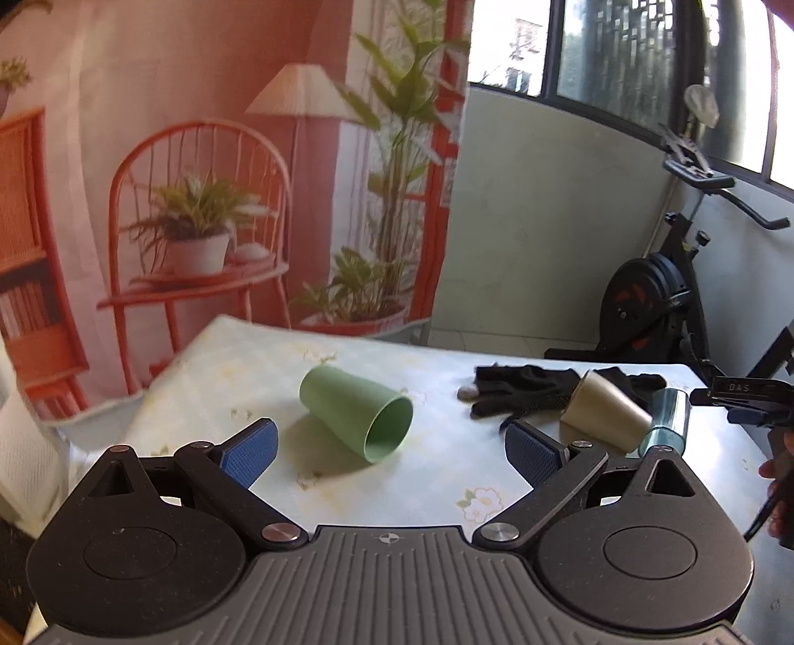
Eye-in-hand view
(1) Please give distance of the green cup seen at (359, 412) from the floral table seen at (447, 477). Tell me briefly.
Solution: Roughly 112 mm in a straight line.
(2) Planning a pinch grasp on the green cup seen at (359, 412): how wide is it? Tell me briefly.
Solution: Around 65 mm, I'd say.
(3) The length of the green cup seen at (359, 412) is what? Tell me briefly.
Solution: Roughly 121 mm at its longest.
(4) How far is the beige cup seen at (603, 417) located from the blue cup seen at (668, 422)? Tell me briefly.
Solution: Somewhere around 89 mm.
